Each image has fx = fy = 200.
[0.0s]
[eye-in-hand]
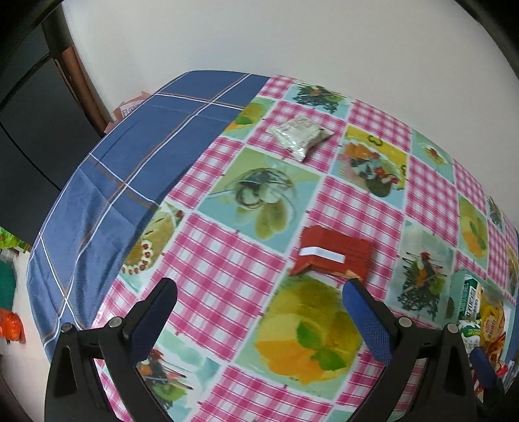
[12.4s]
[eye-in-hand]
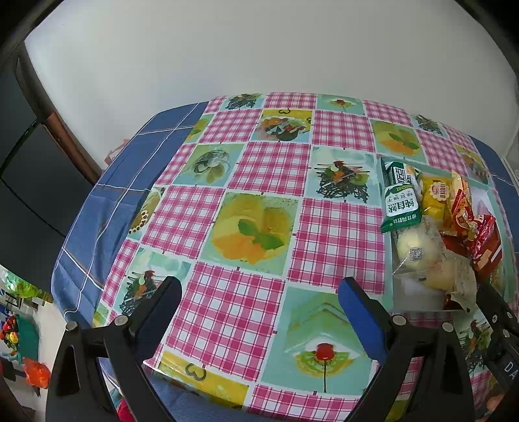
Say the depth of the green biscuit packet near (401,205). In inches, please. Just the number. 7.1
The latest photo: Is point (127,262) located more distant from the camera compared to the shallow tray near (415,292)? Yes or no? Yes
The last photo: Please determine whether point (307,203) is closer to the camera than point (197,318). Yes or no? No
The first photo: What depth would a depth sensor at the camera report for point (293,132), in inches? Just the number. 9.9
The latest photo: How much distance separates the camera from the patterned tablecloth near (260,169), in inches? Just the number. 13.1
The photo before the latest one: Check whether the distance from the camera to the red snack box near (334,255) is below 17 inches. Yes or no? Yes
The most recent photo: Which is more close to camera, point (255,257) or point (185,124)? point (255,257)
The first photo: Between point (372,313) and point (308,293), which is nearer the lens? point (372,313)
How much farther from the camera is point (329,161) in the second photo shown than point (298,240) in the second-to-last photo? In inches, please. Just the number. 4.0
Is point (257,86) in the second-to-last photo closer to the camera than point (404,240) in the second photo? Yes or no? No
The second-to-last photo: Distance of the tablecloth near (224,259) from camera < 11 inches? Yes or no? Yes
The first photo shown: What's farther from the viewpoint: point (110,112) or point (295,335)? point (110,112)
